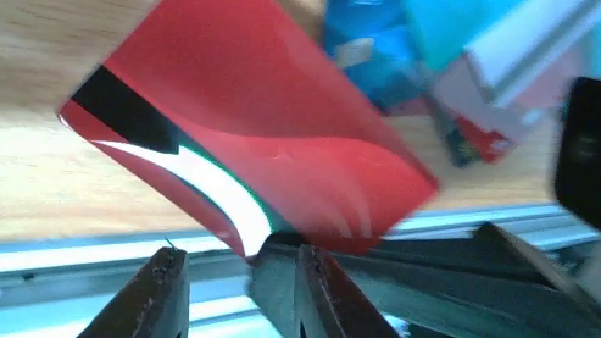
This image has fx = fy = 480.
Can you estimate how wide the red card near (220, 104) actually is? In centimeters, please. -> Around 5.6 cm across.
